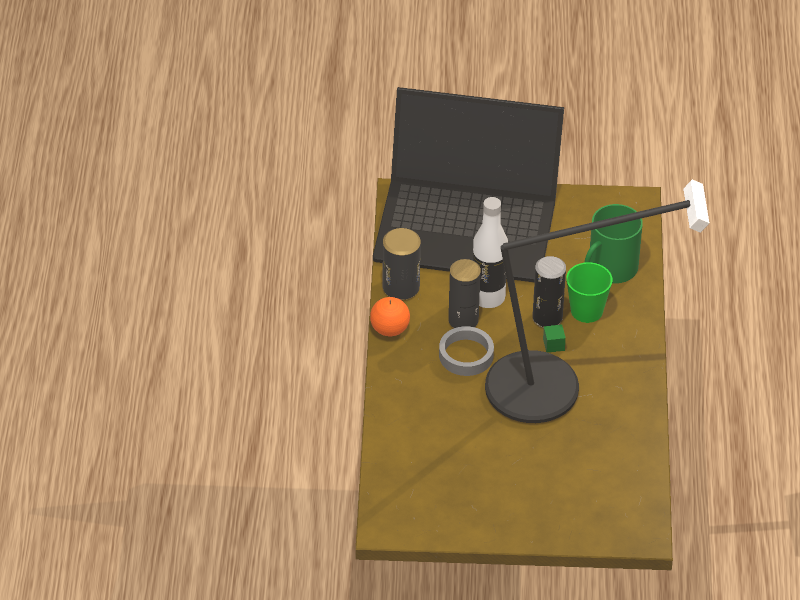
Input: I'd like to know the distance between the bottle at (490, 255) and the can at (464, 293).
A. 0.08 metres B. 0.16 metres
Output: A
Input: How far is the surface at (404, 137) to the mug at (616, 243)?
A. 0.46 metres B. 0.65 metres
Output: A
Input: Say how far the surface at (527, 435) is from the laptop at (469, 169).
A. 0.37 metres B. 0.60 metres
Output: B
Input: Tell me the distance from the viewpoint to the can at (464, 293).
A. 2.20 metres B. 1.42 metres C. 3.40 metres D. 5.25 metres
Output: D
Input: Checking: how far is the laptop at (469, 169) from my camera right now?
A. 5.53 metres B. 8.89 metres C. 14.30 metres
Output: A
